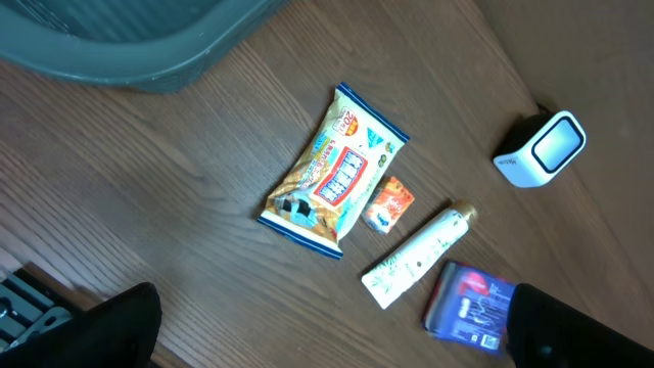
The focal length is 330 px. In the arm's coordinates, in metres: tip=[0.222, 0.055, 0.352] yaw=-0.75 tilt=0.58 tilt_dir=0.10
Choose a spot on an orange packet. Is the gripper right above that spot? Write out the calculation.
Orange packet: at (391, 199)
Where the gripper would land: (216, 203)
Error right in the image ≈ 0.247 m
Error up in the image ≈ 0.002 m
Image right, in the arm's axes = (cos(yaw), sin(yaw)) = (cos(-0.75), sin(-0.75)) = (0.732, -0.682)
Image up, in the arm's axes = (-sin(yaw), cos(yaw)) = (0.682, 0.732)
Move = error right × image right + error up × image up = 0.247 × (0.732, -0.682) + 0.002 × (0.682, 0.732) = (0.182, -0.167) m
Goal = tip + move = (0.222, 0.055) + (0.182, -0.167) = (0.404, -0.112) m
Length of the move = √(0.182² + (-0.167)²) = 0.247 m
Lined up (within 0.02 m)? 0.247 ≥ 0.02, so no
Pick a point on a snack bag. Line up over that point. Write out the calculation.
Snack bag: at (317, 202)
Where the gripper would land: (216, 203)
Error right in the image ≈ 0.132 m
Error up in the image ≈ -0.001 m
Image right, in the arm's axes = (cos(yaw), sin(yaw)) = (cos(-0.75), sin(-0.75)) = (0.732, -0.682)
Image up, in the arm's axes = (-sin(yaw), cos(yaw)) = (0.682, 0.732)
Move = error right × image right + error up × image up = 0.132 × (0.732, -0.682) + (-0.001) × (0.682, 0.732) = (0.096, -0.091) m
Goal = tip + move = (0.222, 0.055) + (0.096, -0.091) = (0.318, -0.036) m
Length of the move = √(0.096² + (-0.091)²) = 0.132 m
Lined up to begin with (within 0.02 m)? 0.132 ≥ 0.02, so no
